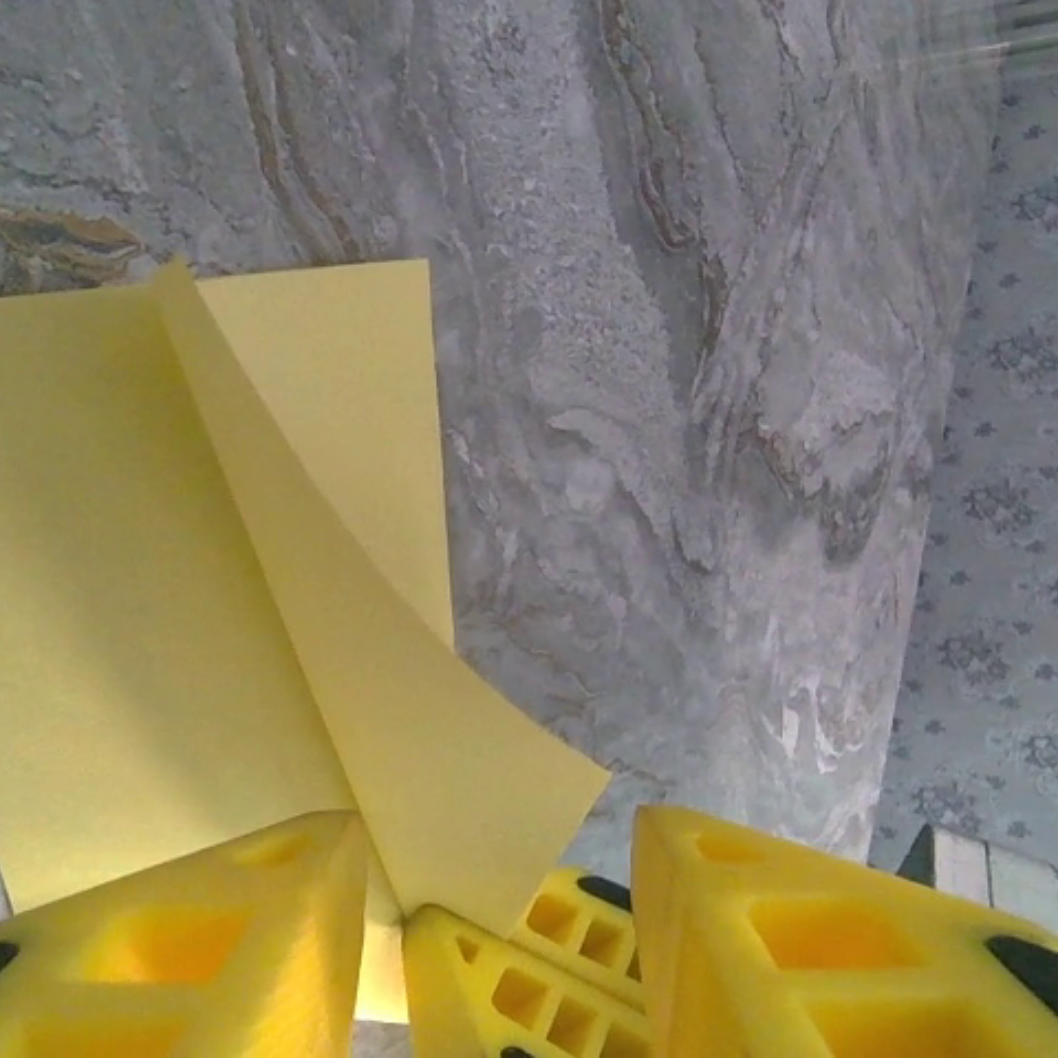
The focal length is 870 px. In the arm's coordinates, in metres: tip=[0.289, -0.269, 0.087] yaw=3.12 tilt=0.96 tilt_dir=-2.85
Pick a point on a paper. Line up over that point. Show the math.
Paper: at (166, 684)
Going straight down, the gripper lands at: (126, 703)
Gap right in the picture ≈ 0.007 m
Gap up in the picture ≈ 0.001 m
Picture right, in the arm's axes = (cos(yaw), sin(yaw)) = (cos(3.12), sin(3.12)) = (-1.000, 0.022)
Picture up, in the arm's axes = (-sin(yaw), cos(yaw)) = (-0.022, -1.000)
Move = gap right * picture right + gap up * picture up = 0.007 * (-1.000, 0.022) + 0.001 * (-0.022, -1.000) = (-0.007, -0.001) m
Goal = tip + move = (0.289, -0.269) + (-0.007, -0.001) = (0.282, -0.270) m
Distance to move = sqrt((-0.007)^2 + (-0.001)^2) = 0.007 m
Already lined up (within 0.02 m)? 0.007 < 0.02, so yes
